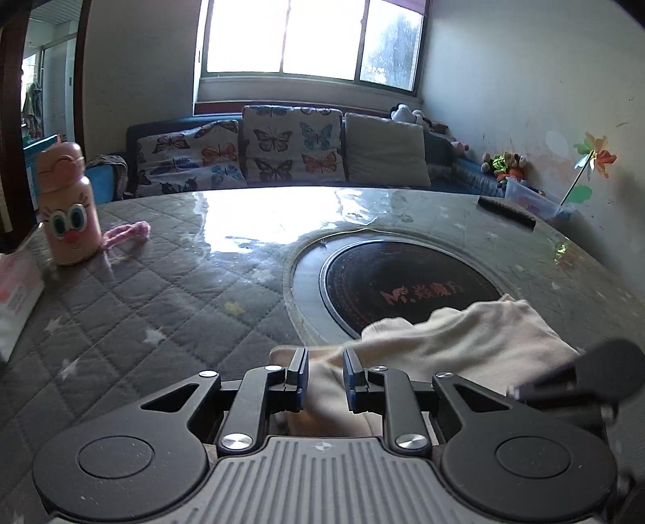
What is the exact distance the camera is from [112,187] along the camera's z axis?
119.6 centimetres

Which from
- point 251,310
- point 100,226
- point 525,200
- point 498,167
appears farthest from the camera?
point 498,167

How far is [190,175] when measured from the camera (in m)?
1.403

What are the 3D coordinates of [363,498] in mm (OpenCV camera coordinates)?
(7, 38, 42)

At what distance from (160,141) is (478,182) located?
6.860 ft

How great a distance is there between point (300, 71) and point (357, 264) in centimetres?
265.0

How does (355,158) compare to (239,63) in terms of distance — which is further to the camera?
(239,63)

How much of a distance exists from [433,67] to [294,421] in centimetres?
322.5

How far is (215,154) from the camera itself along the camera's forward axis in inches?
59.72

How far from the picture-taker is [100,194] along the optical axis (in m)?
1.050

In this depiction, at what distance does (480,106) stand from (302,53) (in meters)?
1.613

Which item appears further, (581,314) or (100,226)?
(100,226)

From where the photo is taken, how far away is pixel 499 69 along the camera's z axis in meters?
1.584

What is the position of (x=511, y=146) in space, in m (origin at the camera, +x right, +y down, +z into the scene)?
(1.360, -0.987, 1.715)

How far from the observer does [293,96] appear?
221.4 centimetres

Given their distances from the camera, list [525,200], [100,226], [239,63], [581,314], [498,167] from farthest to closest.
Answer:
[239,63], [498,167], [525,200], [100,226], [581,314]

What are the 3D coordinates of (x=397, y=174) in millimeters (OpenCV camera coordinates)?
(476, -709, 1862)

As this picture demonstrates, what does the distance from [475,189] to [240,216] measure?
6.470ft

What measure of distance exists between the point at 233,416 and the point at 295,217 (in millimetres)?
403

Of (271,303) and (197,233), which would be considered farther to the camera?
(197,233)

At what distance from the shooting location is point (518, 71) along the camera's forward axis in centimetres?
142.4

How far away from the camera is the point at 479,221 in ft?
1.861

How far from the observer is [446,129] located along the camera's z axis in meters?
2.337
